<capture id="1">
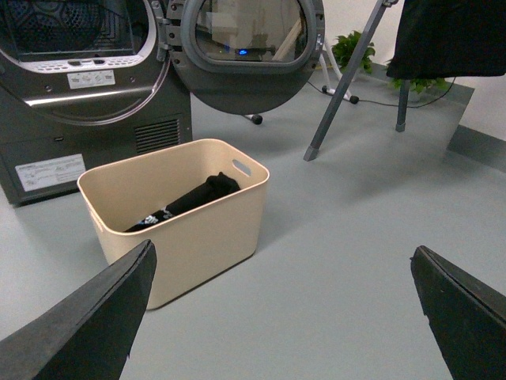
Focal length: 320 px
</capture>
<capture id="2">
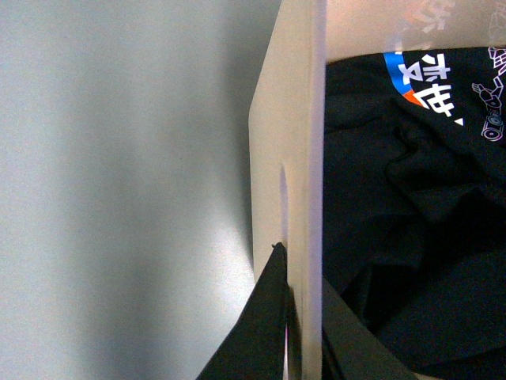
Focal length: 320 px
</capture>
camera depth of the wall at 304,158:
6.8 cm
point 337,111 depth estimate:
22.8 cm
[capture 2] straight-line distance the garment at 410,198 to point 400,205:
1.0 cm
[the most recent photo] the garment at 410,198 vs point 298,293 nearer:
Point 298,293
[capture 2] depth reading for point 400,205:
24.9 cm
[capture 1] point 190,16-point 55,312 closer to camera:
Point 55,312
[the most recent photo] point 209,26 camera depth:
27.2 cm
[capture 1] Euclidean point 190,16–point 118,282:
100.3 cm
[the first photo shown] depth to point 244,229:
72.9 cm
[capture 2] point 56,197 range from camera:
27.2 cm
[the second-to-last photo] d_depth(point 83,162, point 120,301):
90.9 cm
